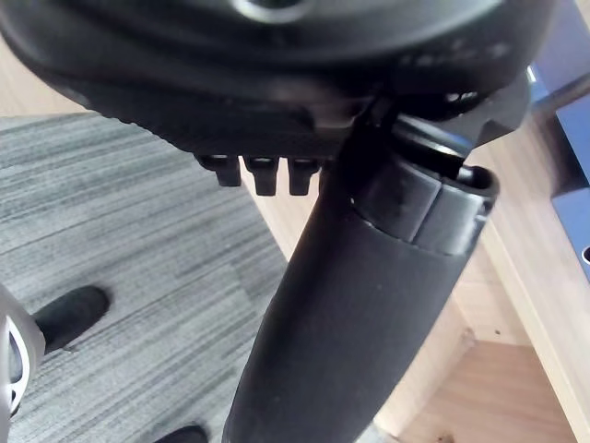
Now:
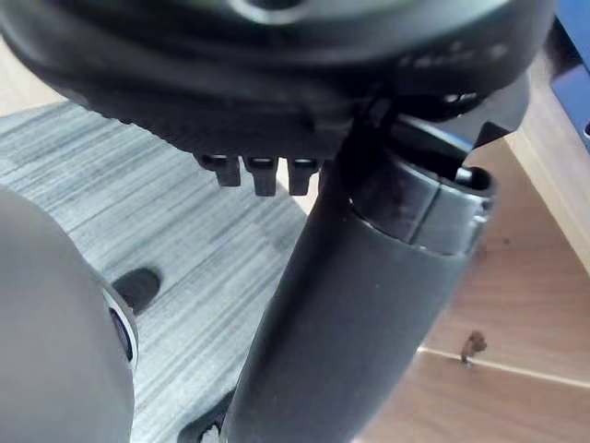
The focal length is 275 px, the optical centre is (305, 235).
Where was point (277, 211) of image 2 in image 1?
[258, 256]
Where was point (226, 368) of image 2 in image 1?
[157, 421]
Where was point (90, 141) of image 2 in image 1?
[83, 155]
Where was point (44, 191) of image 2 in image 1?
[20, 196]
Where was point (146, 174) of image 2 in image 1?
[129, 197]
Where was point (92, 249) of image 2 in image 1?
[49, 264]
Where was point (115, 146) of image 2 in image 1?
[107, 164]
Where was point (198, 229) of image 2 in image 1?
[169, 261]
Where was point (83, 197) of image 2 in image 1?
[58, 209]
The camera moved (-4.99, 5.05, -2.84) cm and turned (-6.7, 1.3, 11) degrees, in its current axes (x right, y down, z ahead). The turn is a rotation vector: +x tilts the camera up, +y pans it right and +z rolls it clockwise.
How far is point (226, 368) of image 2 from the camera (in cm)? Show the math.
Same point in image 1: (157, 421)
Lens distortion: small
With the camera's turn undone = (157, 421) rotated by (6.7, -1.3, -11) degrees = (193, 402)
Parallax in y = 402 − 368 = 34 px
Pixels from centre = 402 − 235 = 167 px
Depth = (focal length × move down − pixels from centre × move ahead) ÷ parallax = (275 × 5.05 − 167 × (-2.84)) ÷ 34 = (1388.75 − (-474.28)) ÷ 34 = 1863.03 ÷ 34 = 54.8 cm
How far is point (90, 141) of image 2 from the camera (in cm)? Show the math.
Same point in image 1: (83, 155)
Lens distortion: small
With the camera's turn undone = (83, 155) rotated by (6.7, -1.3, -11) degrees = (50, 165)
Parallax in x = 50 − 90 = -40 px
Pixels from centre = 50 − 305 = -255 px
Depth = (focal length × move right − pixels from centre × move ahead) ÷ parallax = (275 × (-4.99) − (-255) × (-2.84)) ÷ (-40) = (-1372.25 − 724.2) ÷ (-40) = -2096.45 ÷ (-40) = 52.4 cm
